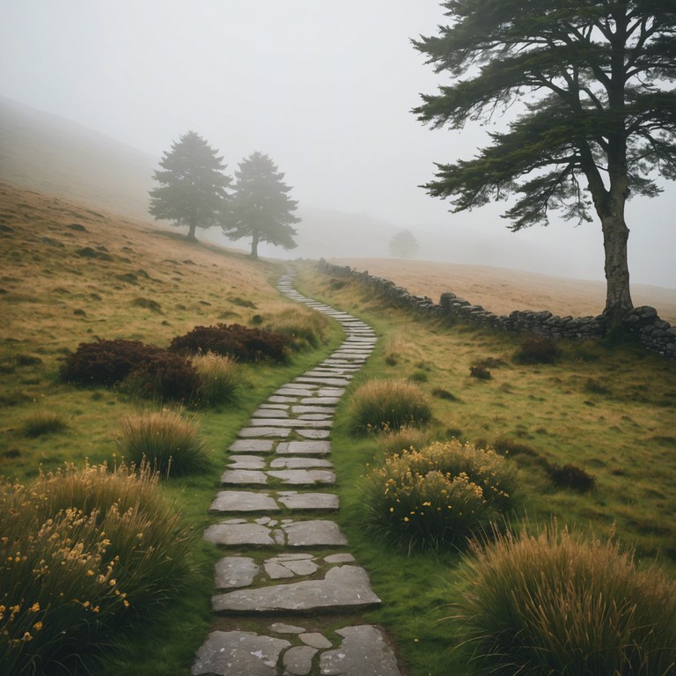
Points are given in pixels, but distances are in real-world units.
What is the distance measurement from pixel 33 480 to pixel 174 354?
466 cm

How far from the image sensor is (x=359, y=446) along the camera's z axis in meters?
7.09

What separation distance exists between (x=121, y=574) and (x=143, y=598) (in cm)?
29

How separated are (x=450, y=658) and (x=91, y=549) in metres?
2.75

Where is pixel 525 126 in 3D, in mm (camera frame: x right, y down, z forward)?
(5810, -6575, 13227)

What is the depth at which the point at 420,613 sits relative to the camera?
3.53 meters

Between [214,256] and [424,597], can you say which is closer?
[424,597]

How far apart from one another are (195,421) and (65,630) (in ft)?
15.2

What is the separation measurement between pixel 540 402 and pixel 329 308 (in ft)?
50.0

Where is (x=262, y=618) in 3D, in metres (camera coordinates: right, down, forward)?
(-0.61, 2.26, 3.43)

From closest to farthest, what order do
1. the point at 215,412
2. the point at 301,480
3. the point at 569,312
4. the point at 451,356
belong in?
the point at 301,480 → the point at 215,412 → the point at 451,356 → the point at 569,312

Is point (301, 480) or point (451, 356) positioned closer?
point (301, 480)

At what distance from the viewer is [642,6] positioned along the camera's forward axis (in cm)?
1066

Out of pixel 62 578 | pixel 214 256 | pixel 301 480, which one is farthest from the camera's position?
pixel 214 256

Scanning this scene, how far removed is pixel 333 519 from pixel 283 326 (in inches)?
384

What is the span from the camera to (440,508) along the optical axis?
179 inches

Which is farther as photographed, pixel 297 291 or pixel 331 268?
pixel 331 268

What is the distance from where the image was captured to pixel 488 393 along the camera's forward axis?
1037cm

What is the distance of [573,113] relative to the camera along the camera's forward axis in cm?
1277

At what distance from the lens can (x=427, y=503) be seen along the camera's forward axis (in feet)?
14.2

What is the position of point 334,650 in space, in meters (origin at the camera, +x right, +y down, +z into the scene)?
(-0.03, 2.26, 3.08)

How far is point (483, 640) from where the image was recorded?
3.06m

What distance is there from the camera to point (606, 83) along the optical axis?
13.9 m
